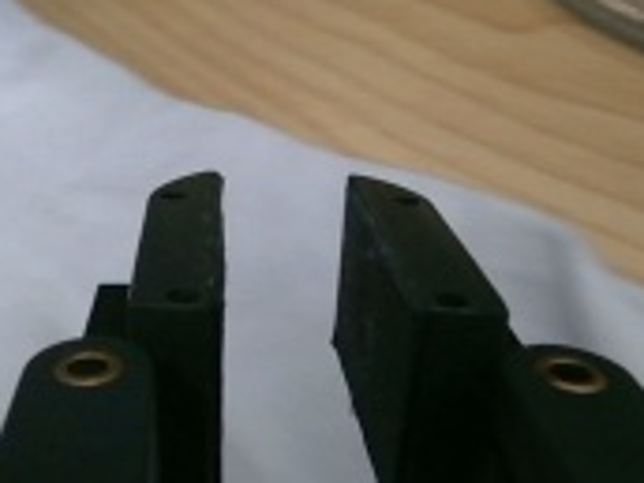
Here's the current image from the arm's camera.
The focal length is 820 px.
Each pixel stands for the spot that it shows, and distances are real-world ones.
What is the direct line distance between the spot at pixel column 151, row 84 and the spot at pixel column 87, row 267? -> approx. 5.1 centimeters
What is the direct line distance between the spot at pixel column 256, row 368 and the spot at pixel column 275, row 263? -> approx. 2.3 centimeters
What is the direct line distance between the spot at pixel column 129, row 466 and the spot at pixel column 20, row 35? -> approx. 16.0 centimeters
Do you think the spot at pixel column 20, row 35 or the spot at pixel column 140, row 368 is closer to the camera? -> the spot at pixel column 140, row 368
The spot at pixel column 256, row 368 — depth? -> approx. 15.4 centimeters
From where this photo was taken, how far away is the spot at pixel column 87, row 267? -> approx. 16.1 centimeters
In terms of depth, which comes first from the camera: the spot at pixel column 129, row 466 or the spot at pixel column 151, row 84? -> the spot at pixel column 129, row 466
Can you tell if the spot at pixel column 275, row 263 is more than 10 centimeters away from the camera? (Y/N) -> Y
